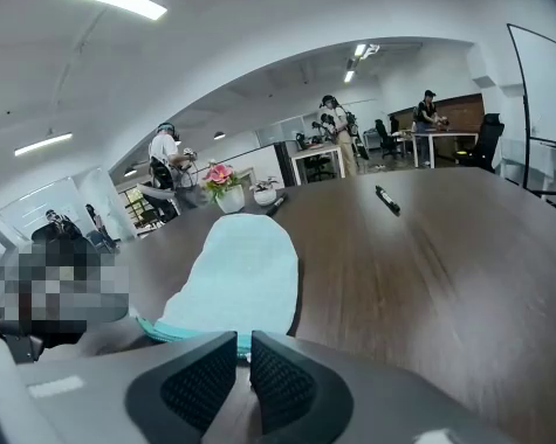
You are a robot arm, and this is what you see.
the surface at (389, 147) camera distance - 170.6 inches.
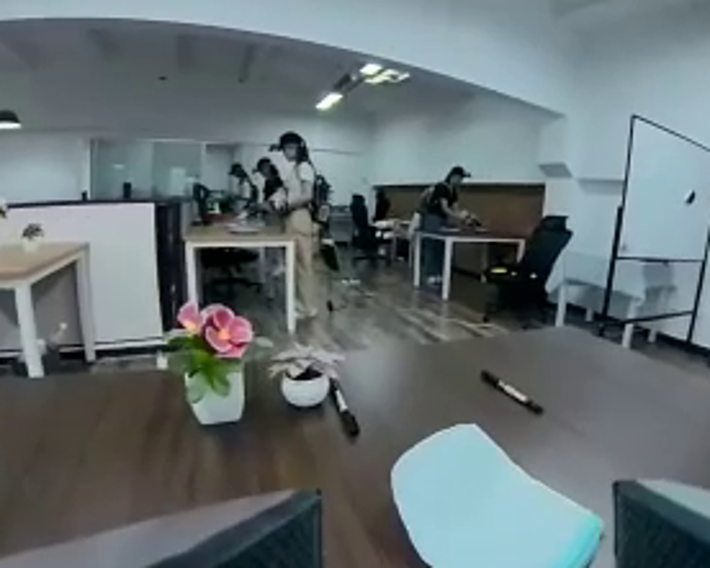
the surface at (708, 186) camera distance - 78.3 inches.
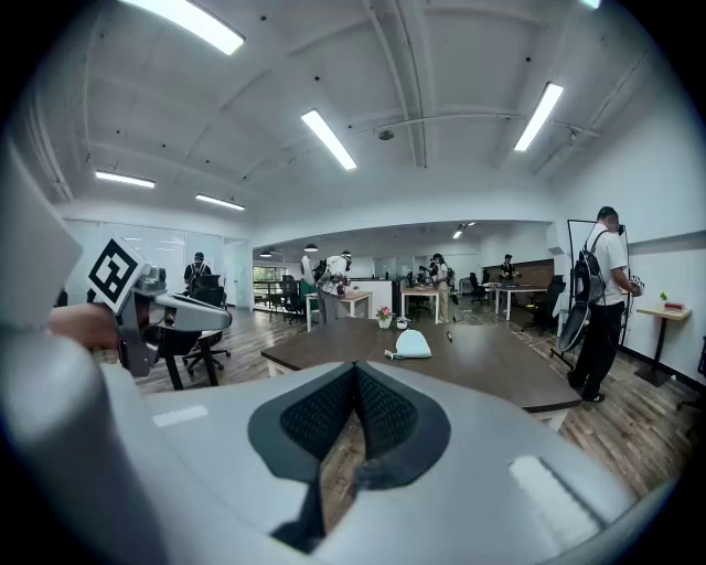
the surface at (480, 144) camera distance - 79.6 inches.
